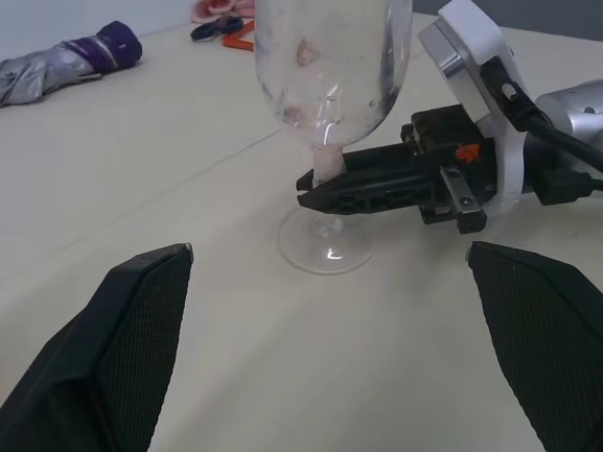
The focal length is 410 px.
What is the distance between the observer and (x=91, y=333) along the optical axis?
6.3 centimetres

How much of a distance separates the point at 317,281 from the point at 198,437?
0.353 feet

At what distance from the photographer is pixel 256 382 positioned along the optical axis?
0.664 feet

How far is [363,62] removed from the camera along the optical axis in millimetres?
171

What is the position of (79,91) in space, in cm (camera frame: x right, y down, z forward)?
(-26.5, -16.2, 48.8)

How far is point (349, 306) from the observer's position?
0.774 ft

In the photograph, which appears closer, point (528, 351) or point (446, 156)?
point (528, 351)

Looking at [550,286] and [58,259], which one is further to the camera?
[58,259]

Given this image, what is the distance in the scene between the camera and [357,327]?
225mm

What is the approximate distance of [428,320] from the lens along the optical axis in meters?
0.225

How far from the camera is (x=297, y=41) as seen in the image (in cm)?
16.9

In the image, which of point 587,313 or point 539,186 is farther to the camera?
point 539,186

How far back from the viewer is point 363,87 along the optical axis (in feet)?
0.581

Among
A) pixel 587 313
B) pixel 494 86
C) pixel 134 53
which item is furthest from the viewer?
pixel 134 53

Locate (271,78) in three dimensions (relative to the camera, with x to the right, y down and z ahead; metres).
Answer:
(-0.014, -0.067, 0.187)

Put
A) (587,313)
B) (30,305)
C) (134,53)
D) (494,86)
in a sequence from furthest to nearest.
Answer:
1. (134,53)
2. (30,305)
3. (494,86)
4. (587,313)

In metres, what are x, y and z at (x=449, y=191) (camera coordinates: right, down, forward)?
(0.075, -0.017, 0.208)

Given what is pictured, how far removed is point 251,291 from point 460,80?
15.9 cm

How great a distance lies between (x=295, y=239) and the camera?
280 millimetres

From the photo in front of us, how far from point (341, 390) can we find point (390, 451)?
0.112 ft

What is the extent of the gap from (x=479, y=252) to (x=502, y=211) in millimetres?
139

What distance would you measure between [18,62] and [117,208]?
289mm

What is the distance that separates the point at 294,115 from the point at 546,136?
109 mm
